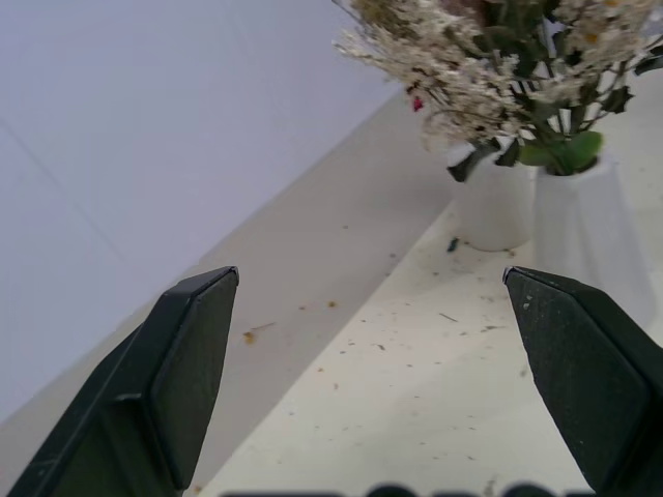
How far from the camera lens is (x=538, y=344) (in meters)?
0.09

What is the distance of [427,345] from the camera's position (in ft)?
1.21

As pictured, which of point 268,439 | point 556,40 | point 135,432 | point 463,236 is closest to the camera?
point 135,432

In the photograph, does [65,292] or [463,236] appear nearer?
[463,236]

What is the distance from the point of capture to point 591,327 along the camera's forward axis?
70 mm

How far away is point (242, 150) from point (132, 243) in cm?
26.1

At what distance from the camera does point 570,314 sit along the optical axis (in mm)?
76

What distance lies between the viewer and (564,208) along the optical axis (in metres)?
0.24

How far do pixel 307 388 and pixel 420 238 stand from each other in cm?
22.6

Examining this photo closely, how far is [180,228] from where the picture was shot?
2.284ft

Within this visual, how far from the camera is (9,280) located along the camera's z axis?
0.53 meters

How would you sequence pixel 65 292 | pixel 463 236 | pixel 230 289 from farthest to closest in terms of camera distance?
pixel 65 292 → pixel 463 236 → pixel 230 289

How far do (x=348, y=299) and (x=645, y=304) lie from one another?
0.27m

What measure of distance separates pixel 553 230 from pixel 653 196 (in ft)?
0.74

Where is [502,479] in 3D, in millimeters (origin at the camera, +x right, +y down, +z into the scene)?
(109, 146, 258)

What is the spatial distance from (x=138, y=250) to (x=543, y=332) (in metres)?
0.67

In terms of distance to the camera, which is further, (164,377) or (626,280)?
(626,280)

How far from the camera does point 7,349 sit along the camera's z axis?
54.5 cm

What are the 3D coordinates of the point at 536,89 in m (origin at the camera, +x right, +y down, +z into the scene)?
(0.112, -0.090, 0.220)

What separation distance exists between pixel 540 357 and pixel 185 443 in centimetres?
7.4

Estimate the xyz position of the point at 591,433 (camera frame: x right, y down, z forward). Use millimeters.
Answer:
(46, 32, 71)

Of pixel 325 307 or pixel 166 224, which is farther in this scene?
pixel 166 224

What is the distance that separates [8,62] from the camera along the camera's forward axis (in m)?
0.50
